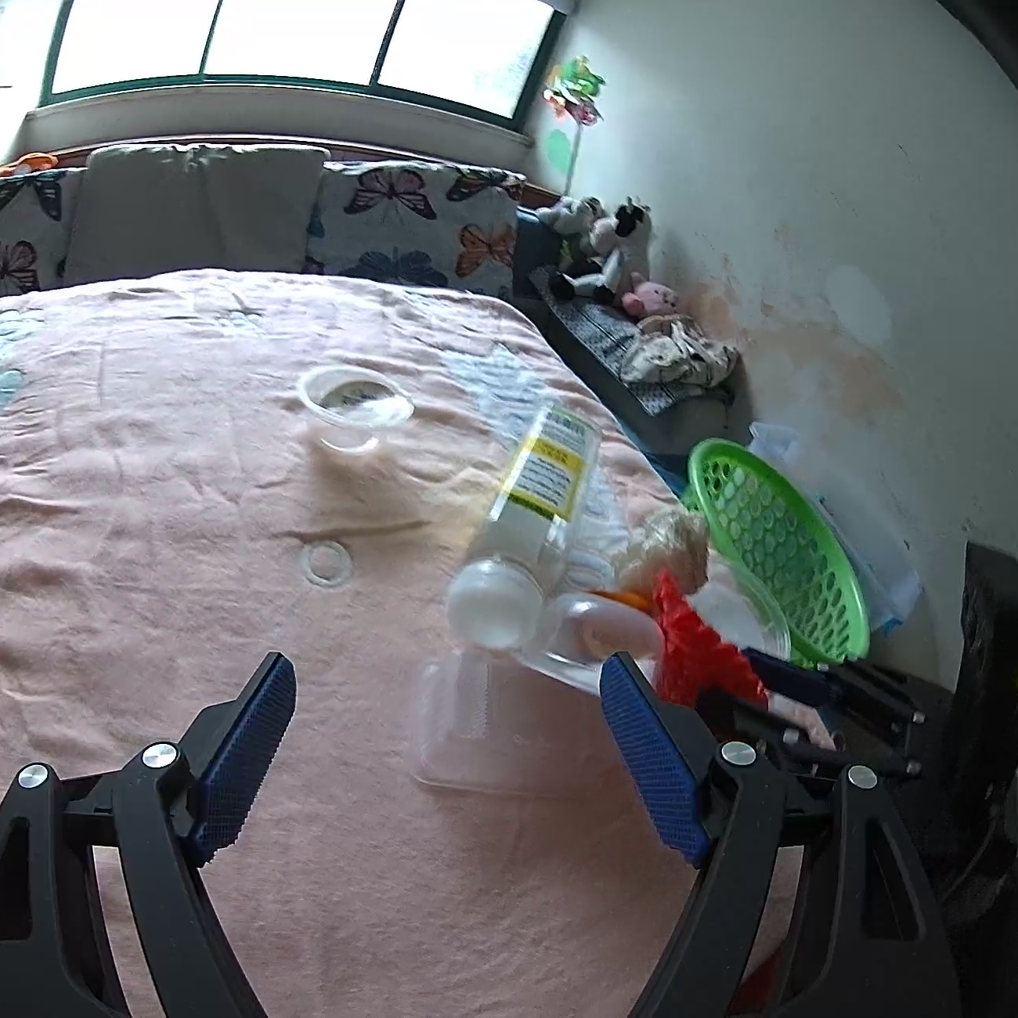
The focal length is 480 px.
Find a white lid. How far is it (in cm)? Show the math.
Pixel: (495, 602)
Edge pixels: (447, 591), (538, 617)
Span in pixels = √((538 - 447)² + (617 - 591)²) = 95 px
Physical span ≈ 3.9 cm
Depth = focal length · physical span / span in pixels = 480 · 3.9 / 95 = 19.7 cm
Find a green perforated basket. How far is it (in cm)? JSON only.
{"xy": [760, 521], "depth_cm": 48.8}
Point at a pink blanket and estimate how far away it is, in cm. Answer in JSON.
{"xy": [91, 578], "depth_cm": 18.1}
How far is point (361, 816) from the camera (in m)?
0.15
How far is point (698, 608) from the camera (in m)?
0.28
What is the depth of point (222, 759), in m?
0.07
